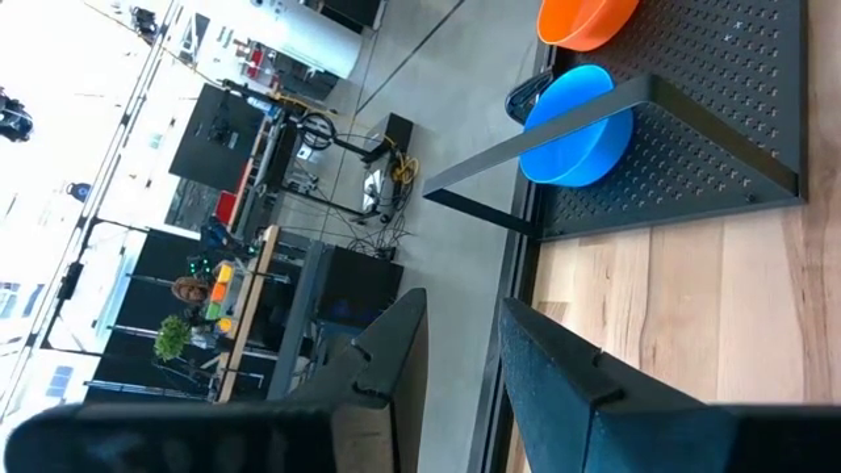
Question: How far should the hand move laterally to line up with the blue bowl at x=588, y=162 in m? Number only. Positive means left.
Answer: -0.134

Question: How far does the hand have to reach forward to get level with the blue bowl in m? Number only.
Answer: 0.281

